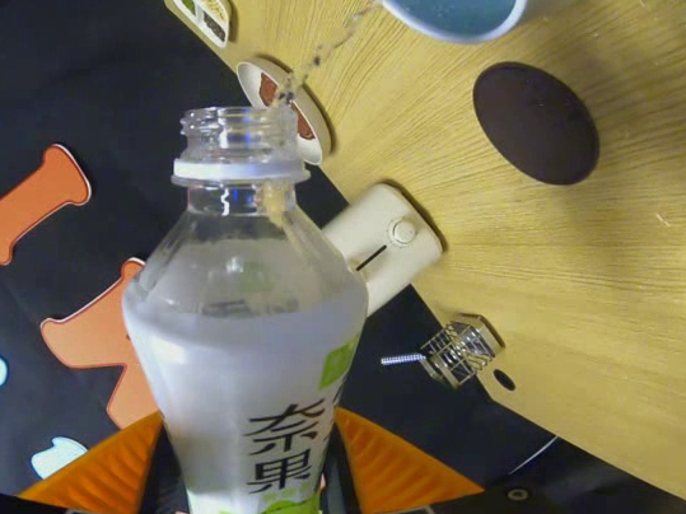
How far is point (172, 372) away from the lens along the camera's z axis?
0.278ft

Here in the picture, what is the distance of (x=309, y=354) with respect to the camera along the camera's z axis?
0.287 feet

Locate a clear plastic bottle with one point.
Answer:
[247, 336]

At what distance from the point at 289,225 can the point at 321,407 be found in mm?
53

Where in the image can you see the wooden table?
[648, 272]

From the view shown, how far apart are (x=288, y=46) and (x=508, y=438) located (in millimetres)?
1005

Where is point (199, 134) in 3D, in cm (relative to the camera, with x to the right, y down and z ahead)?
(-3.2, -3.2, 8.7)

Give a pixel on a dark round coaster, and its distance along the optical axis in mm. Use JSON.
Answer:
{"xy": [535, 124], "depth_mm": 236}

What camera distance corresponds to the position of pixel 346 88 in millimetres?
392

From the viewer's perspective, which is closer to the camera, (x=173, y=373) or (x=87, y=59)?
(x=173, y=373)

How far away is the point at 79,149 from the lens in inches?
26.18

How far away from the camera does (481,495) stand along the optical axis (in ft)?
0.271

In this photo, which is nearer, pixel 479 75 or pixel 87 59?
pixel 479 75

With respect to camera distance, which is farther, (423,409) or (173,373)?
(423,409)

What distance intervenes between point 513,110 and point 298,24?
0.790 ft

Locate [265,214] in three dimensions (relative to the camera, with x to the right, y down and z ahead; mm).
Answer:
(-17, -11, 93)

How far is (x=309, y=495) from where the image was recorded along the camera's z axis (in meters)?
0.122

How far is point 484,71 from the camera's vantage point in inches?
9.25

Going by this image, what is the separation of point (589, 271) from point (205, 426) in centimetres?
31.2

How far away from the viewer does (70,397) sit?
26.91 inches
